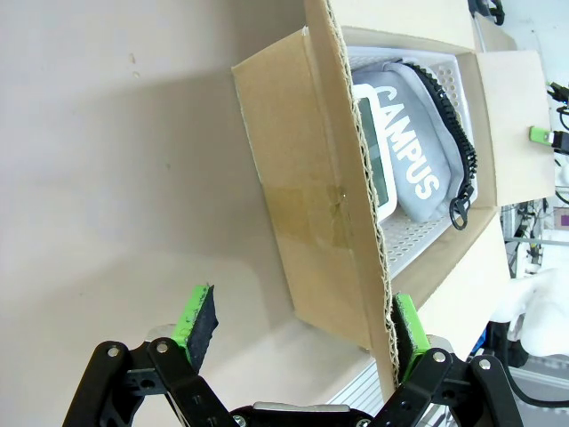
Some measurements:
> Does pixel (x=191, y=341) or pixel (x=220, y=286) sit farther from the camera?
pixel (x=220, y=286)
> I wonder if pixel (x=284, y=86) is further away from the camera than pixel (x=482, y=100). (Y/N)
N
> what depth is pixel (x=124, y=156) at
8.6 inches
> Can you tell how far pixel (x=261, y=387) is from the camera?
12.4 inches
